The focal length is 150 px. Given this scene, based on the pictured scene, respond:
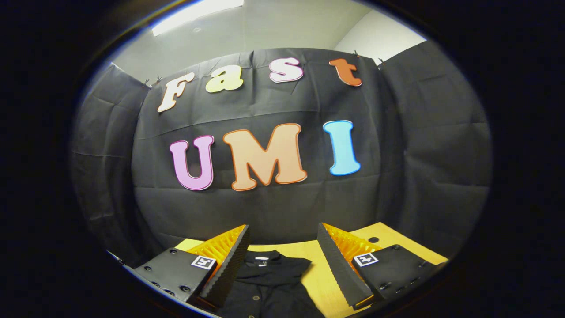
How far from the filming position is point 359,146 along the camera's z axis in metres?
0.643

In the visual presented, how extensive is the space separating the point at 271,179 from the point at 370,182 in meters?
0.506

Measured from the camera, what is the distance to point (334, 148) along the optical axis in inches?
25.18

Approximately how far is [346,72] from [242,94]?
0.670m

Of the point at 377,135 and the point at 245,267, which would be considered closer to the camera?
the point at 245,267

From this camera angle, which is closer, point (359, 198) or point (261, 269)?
point (261, 269)

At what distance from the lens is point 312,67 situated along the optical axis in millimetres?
633

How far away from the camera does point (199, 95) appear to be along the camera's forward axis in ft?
2.071

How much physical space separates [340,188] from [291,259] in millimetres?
423

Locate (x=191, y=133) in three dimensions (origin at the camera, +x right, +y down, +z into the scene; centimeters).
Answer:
(-45.2, -23.6, 63.4)

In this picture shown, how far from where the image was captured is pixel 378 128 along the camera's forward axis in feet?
2.106

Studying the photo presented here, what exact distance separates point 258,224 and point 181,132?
67.3cm

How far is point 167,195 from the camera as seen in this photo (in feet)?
2.059

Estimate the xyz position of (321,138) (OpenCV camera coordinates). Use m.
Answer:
(0.202, -0.186, 0.639)

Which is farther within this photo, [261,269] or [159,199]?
[159,199]

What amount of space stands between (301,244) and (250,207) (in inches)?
12.83

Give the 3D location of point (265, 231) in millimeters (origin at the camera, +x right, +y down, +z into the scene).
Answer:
(-63, 316, 647)

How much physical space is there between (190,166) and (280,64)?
2.709ft

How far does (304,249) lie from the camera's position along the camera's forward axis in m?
0.575

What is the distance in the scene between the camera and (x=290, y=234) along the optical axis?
64.8 cm

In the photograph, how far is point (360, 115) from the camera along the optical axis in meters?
0.645
